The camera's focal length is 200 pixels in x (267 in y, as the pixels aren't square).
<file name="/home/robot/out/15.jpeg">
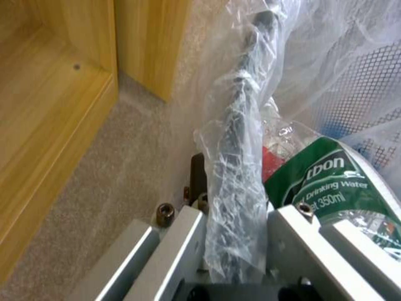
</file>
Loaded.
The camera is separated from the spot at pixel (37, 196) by 372 millimeters.
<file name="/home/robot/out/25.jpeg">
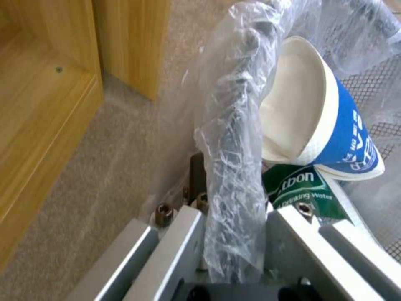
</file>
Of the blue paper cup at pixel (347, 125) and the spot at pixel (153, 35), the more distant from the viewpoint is the spot at pixel (153, 35).
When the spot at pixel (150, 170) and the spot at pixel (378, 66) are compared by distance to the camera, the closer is the spot at pixel (378, 66).
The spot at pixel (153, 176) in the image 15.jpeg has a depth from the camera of 523 millimeters.
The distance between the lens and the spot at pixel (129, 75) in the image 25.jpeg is 561 millimeters.
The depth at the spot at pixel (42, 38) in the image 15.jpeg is 457 millimeters.
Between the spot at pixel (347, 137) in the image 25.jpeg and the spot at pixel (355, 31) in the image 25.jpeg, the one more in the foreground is the spot at pixel (347, 137) in the image 25.jpeg.
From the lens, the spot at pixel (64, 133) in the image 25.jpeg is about 430 millimeters away.
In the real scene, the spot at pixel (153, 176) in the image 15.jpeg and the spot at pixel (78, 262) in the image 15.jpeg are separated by 210 millimeters, point to point.
